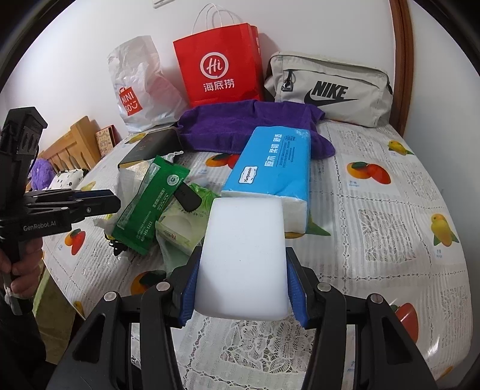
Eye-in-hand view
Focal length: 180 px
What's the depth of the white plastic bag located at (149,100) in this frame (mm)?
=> 441mm.
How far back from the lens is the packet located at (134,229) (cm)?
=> 19.2cm.
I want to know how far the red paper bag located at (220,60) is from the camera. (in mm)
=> 396mm.
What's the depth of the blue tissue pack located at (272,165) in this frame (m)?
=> 0.196m.
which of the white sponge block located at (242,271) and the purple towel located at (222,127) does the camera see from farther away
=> The purple towel.
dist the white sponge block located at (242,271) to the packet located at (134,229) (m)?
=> 0.165m.
